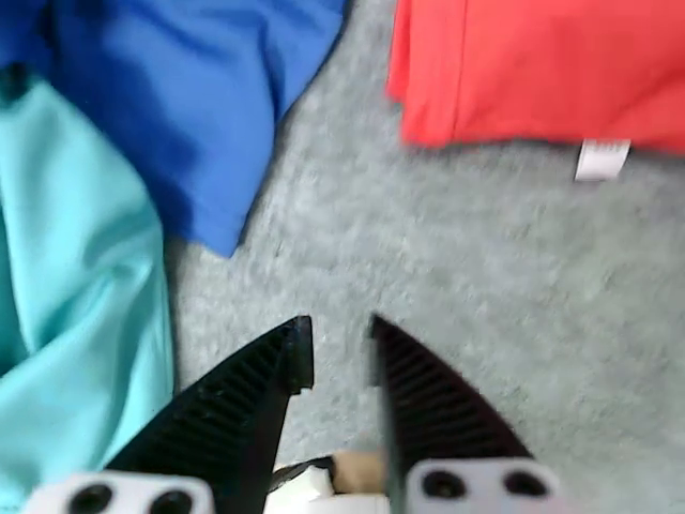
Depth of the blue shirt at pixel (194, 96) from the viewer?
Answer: 16.6 cm
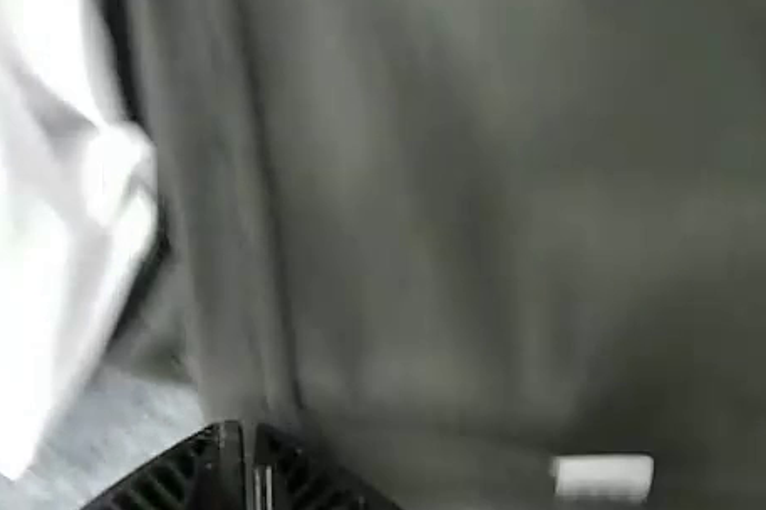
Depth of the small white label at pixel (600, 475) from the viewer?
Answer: 13.9 cm
